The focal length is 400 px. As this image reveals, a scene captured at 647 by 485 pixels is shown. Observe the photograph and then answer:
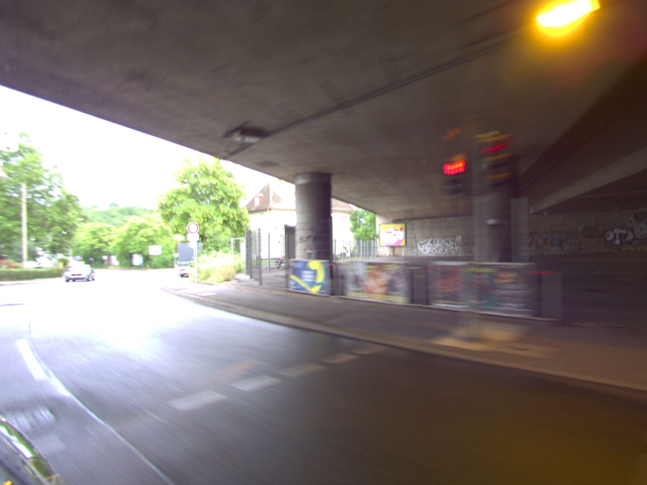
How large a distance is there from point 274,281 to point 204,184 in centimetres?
3159

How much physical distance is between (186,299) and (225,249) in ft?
70.5

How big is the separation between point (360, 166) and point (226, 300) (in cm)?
705

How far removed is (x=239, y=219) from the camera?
161 ft

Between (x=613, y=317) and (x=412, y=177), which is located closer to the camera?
(x=613, y=317)

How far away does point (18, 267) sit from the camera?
136ft

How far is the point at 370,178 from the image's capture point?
60.1 ft

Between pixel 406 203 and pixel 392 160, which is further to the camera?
pixel 406 203

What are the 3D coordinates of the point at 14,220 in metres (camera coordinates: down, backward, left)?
(-2.46, -46.62, 34.50)

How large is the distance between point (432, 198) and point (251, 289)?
1706 centimetres

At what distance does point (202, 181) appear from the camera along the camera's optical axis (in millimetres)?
45376

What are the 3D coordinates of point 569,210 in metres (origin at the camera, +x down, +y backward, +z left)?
(-2.91, -36.62, -22.84)

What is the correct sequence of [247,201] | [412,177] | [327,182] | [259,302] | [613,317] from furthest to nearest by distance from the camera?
1. [247,201]
2. [412,177]
3. [327,182]
4. [259,302]
5. [613,317]

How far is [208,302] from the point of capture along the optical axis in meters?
11.9

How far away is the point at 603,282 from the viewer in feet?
47.2

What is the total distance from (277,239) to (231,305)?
16404 millimetres

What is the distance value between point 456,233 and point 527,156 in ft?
105

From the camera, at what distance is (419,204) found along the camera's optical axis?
31431 mm

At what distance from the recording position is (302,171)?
16115 millimetres

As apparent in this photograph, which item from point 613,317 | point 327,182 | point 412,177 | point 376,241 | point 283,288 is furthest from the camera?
point 376,241

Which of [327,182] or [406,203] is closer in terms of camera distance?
[327,182]

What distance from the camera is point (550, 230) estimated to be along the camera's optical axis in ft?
130

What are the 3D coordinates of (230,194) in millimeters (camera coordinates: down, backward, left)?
(-5341, -46707, 10556)
